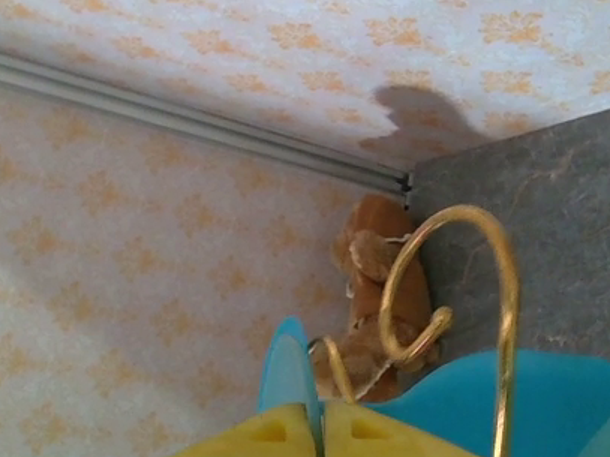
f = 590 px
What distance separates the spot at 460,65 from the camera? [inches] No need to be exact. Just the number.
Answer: 20
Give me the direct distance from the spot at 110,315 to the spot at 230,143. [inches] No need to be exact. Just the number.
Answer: 11
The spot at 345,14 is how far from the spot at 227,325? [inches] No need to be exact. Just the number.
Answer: 18
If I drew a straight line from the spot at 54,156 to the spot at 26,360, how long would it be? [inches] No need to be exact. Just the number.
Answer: 10
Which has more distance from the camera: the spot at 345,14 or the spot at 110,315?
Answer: spot at 110,315
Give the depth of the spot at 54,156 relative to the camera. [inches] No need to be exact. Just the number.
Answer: 28
